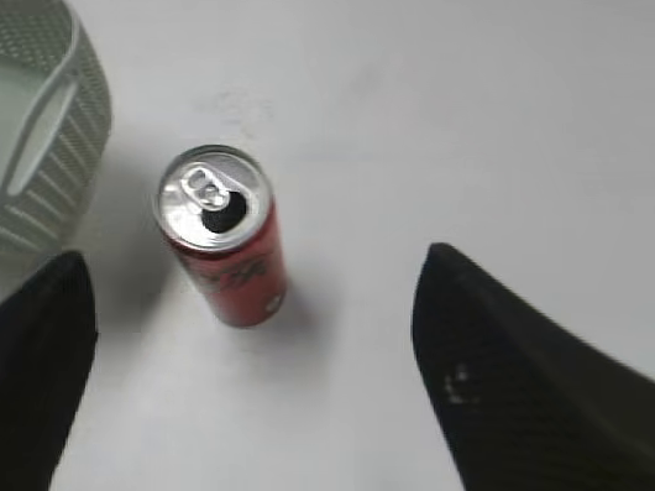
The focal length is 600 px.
Can the hand, opened 4cm, get around the cola? (Y/N)
=> N
